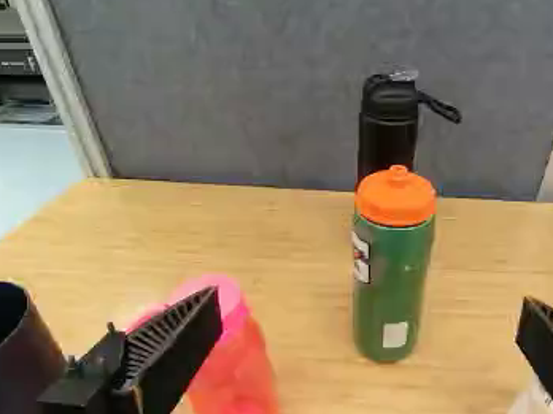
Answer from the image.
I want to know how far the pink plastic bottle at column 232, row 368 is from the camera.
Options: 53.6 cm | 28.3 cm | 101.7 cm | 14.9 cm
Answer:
28.3 cm
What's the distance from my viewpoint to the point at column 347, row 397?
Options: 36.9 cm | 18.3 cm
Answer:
36.9 cm
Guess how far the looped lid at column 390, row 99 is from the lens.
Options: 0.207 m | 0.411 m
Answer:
0.411 m
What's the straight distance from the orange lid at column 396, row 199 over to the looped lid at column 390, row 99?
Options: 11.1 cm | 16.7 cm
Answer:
16.7 cm
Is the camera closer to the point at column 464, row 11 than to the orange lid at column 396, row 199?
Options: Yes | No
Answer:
No
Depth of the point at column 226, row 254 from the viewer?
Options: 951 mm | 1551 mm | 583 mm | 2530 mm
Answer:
583 mm
